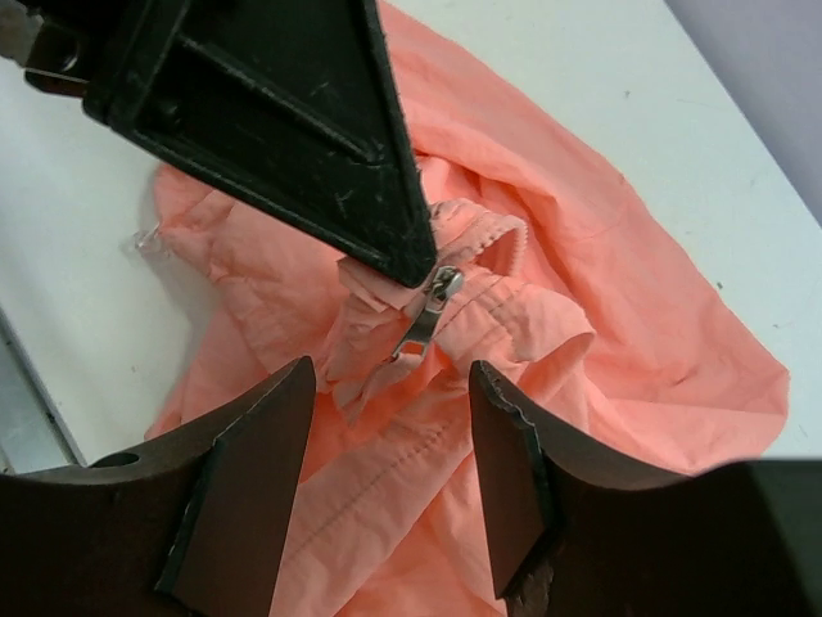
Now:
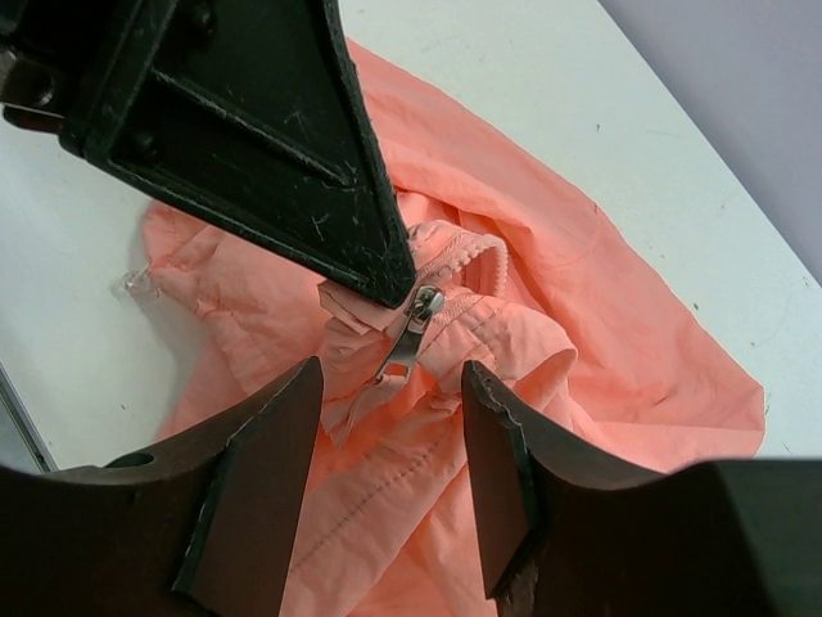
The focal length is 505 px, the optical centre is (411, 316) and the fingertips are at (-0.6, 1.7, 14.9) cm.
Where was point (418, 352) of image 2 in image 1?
[434, 332]
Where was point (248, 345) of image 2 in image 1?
[263, 313]
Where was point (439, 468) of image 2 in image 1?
[454, 444]
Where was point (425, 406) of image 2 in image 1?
[440, 385]
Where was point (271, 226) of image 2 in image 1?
[294, 202]
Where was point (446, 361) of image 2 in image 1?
[462, 342]
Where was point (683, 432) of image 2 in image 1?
[702, 413]
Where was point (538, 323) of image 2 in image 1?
[557, 305]
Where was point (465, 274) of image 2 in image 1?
[485, 254]
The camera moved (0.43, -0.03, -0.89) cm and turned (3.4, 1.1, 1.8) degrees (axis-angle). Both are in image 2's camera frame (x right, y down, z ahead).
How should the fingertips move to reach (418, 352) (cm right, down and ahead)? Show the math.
Same point in image 1: (434, 332)
Lens distortion: too large to triangulate
Estimated depth ≈ 15.6 cm
Right of the camera = (x - centre x) * depth / focal length = (418 - 411) * 15.6 / 505 = 0.2 cm
Down from the camera = (y - centre y) * depth / focal length = (352 - 316) * 15.6 / 505 = 1.1 cm
From the fingertips = (right, down, depth) - fingertips = (0.2, 1.1, 15.6) - (-0.6, 1.7, 14.9) = (0.8, -0.6, 0.7) cm
Would closing now pinch that exact spot? maybe
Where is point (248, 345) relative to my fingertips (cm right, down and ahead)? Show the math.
Same point in image 1: (263, 313)
Lens distortion: small
Corrected for the turn = (263, 313) rotated by (-3.4, -1.1, -1.8) degrees = (253, 348)
Parallax in x = 253 - 248 = 5 px, too small to triangulate
Estimated depth ≈ 26.5 cm
Right of the camera = (x - centre x) * depth / focal length = (248 - 411) * 26.5 / 505 = -8.6 cm
Down from the camera = (y - centre y) * depth / focal length = (345 - 316) * 26.5 / 505 = 1.5 cm
From the fingertips = (right, down, depth) - fingertips = (-8.6, 1.5, 26.5) - (-0.6, 1.7, 14.9) = (-8.0, -0.2, 11.6) cm
Would closing now pinch that exact spot? no
